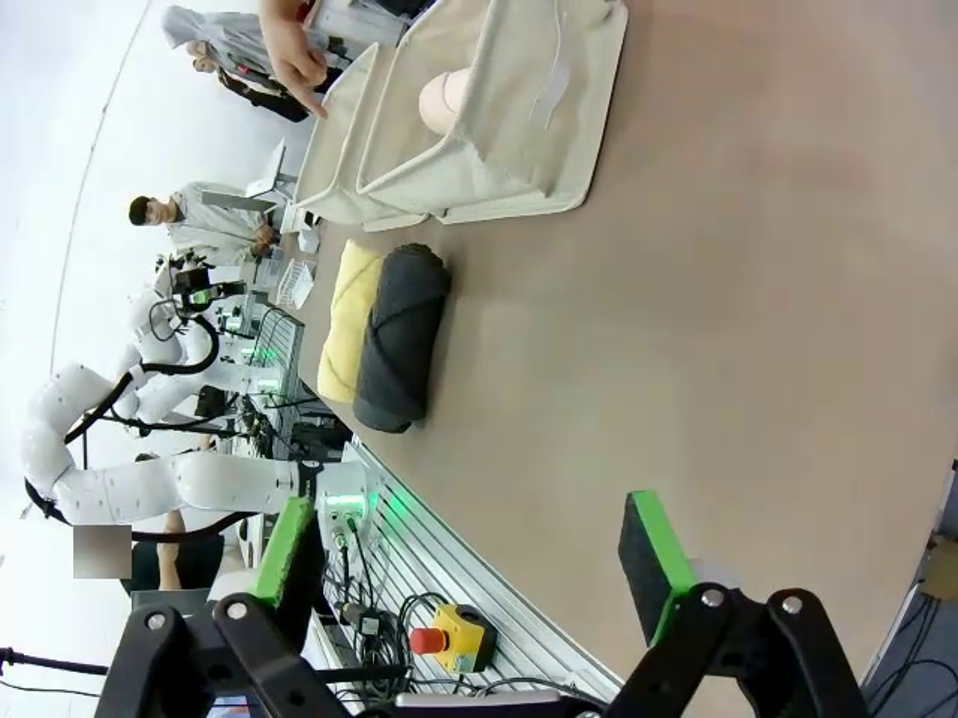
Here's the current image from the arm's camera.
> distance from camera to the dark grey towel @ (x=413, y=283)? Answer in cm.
roughly 57.2 cm
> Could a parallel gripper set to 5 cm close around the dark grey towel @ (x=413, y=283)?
nope
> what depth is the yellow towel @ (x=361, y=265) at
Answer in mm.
roughly 718 mm
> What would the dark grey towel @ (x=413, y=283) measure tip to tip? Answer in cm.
roughly 20.7 cm
